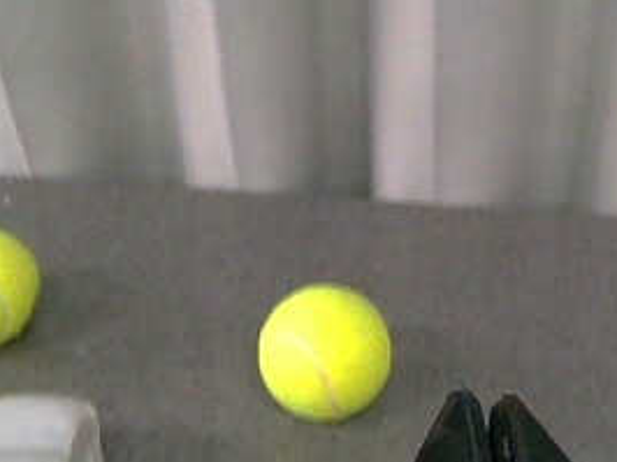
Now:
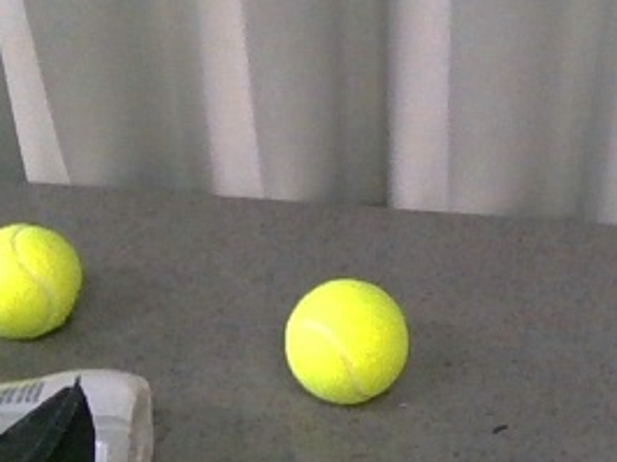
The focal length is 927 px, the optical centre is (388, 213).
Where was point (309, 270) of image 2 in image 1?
[287, 269]
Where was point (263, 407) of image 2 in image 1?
[235, 424]
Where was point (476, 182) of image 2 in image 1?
[464, 172]
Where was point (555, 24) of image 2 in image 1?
[547, 5]
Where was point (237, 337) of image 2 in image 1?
[209, 346]
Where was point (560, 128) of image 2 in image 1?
[552, 116]
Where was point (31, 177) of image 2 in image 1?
out of view
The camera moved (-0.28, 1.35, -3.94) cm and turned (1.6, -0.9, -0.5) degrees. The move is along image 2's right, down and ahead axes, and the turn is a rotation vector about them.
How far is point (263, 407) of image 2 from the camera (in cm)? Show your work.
In image 1: (235, 424)
Lens distortion: small
Without the rotation = (235, 424) rotated by (-1.6, 0.9, 0.5) degrees = (247, 450)
Disparity in y = 450 − 407 = 43 px
Pixels from centre = 450 − 213 = 237 px
Depth = (focal length × move down − pixels from centre × move ahead) / disparity = (927 × 1.35 − 237 × (-3.94)) / 43 = (1251.45 − (-933.78)) / 43 = 2185.23 / 43 = 50.8 cm
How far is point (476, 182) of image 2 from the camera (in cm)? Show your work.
In image 1: (464, 172)
Lens distortion: small
Without the rotation = (464, 172) rotated by (-1.6, 0.9, 0.5) degrees = (479, 199)
Disparity in y = 199 − 182 = 17 px
Pixels from centre = 199 − 213 = -14 px
Depth = (focal length × move down − pixels from centre × move ahead) / disparity = (927 × 1.35 − (-14) × (-3.94)) / 17 = (1251.45 − 55.16) / 17 = 1196.29 / 17 = 70.4 cm
